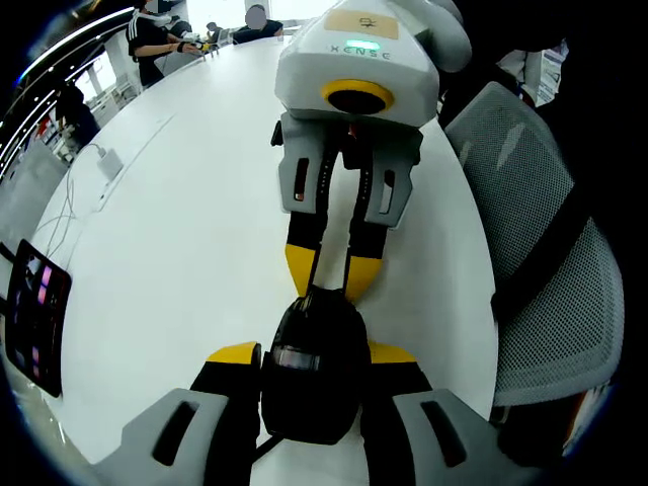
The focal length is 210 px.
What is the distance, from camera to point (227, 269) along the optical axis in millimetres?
187

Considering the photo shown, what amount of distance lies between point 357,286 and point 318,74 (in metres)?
0.134

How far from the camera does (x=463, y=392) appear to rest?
0.135m

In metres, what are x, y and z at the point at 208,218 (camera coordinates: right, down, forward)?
(-0.120, -0.031, 0.213)

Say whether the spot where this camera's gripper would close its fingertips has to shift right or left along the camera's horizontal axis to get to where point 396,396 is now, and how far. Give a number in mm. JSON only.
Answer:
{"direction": "right", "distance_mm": 24}

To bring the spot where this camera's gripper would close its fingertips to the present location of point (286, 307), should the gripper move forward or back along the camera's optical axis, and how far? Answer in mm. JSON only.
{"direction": "forward", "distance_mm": 58}

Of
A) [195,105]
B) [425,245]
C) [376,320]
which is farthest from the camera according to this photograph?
[195,105]

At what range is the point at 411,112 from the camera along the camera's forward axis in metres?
0.070

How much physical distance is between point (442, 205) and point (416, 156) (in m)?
0.144

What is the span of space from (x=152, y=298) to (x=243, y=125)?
29.3cm

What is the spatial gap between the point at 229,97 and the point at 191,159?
9.19 inches

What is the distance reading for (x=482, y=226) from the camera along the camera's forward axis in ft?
0.708

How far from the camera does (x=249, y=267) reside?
0.618ft

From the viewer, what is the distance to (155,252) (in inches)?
7.58

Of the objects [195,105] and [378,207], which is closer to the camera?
[378,207]

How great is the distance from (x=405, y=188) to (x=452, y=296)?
0.420ft

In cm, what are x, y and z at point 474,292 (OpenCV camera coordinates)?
(16.7, 4.9, 18.0)

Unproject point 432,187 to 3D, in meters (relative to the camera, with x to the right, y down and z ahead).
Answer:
(0.148, -0.075, 0.240)

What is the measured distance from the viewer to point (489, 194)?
21.5 cm

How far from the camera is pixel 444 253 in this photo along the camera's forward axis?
0.199 m

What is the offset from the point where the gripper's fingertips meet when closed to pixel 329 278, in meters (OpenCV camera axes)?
(0.007, -0.030, 0.070)

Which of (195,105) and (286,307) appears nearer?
(286,307)

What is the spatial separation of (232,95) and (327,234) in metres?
0.430

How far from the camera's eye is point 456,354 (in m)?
0.154

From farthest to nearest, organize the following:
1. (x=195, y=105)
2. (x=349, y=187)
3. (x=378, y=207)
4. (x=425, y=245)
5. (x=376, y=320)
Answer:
(x=195, y=105)
(x=349, y=187)
(x=425, y=245)
(x=376, y=320)
(x=378, y=207)

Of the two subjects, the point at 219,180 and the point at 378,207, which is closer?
the point at 378,207

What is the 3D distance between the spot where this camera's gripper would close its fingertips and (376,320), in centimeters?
7.4
